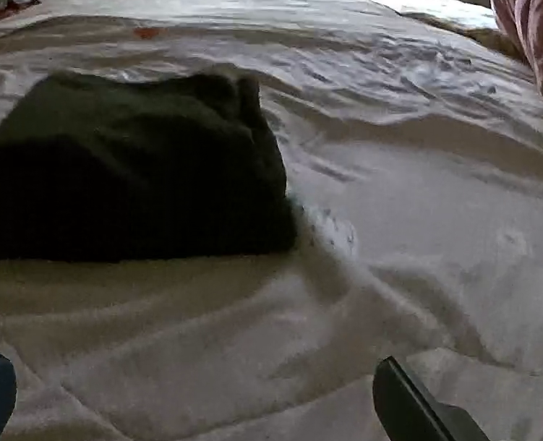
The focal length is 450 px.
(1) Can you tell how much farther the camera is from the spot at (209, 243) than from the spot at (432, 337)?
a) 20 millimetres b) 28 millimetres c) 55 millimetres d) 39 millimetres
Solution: d
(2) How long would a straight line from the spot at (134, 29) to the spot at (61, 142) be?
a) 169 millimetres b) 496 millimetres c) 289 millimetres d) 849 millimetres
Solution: b
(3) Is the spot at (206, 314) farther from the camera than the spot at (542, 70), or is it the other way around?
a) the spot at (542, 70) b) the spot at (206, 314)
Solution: a
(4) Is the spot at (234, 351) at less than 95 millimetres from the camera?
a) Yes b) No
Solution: b
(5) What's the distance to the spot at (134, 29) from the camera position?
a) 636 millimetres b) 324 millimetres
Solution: a
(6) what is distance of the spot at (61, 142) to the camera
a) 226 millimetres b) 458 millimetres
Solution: a
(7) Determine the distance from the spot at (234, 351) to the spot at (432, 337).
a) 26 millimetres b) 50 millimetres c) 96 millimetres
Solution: c
